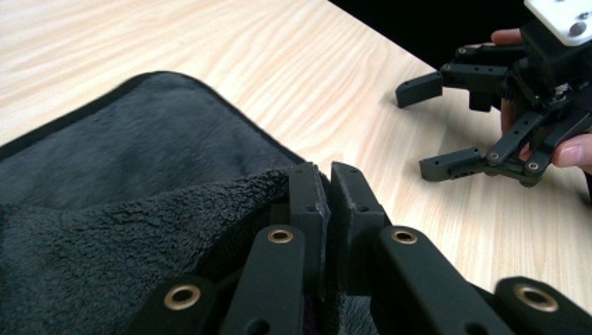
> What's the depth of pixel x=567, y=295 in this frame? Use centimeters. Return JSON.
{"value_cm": 21.9}
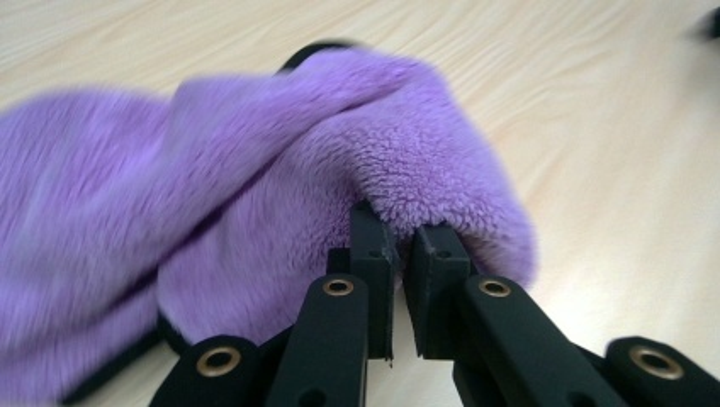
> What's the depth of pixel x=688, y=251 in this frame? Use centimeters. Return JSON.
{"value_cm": 19.2}
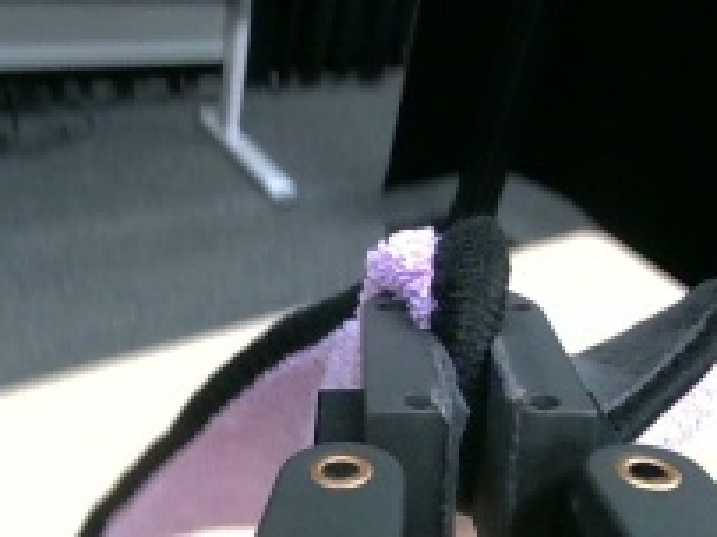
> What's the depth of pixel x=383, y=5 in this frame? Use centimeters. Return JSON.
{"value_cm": 273.5}
